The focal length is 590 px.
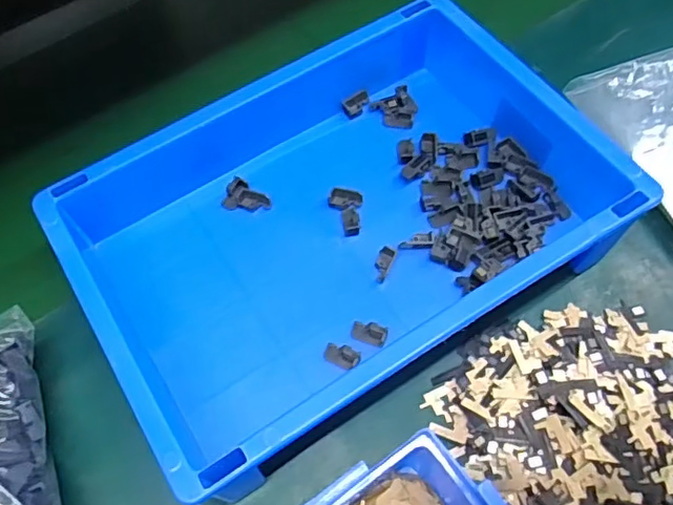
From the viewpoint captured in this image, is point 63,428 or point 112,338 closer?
point 112,338

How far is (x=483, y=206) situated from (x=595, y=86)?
0.145m

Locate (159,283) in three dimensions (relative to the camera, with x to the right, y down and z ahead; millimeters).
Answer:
(-114, 20, 377)

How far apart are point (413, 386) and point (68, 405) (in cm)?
21.1

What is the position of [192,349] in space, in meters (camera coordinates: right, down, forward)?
(-0.088, 0.059, 0.358)

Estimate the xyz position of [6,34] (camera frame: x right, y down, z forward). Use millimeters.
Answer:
(-287, -189, 509)

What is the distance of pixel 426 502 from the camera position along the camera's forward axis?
0.321m

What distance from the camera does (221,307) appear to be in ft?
1.223

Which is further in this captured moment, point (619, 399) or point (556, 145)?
point (556, 145)

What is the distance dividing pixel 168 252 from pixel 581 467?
0.917ft

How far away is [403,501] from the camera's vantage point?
318 mm

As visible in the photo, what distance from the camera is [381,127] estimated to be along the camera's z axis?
43.6cm

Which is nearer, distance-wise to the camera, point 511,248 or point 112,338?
point 112,338

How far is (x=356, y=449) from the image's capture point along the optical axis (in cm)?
34.6

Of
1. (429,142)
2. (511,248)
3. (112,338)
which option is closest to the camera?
(112,338)

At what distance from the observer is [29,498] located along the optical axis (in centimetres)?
29.1

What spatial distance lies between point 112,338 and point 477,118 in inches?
11.58

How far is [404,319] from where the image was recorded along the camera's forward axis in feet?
1.183

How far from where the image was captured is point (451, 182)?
407mm

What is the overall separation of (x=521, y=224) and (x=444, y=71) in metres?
0.135

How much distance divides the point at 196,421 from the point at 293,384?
59 mm

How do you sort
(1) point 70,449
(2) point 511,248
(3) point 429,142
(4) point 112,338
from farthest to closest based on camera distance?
(3) point 429,142 > (2) point 511,248 > (1) point 70,449 > (4) point 112,338

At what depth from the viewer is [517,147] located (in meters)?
0.419
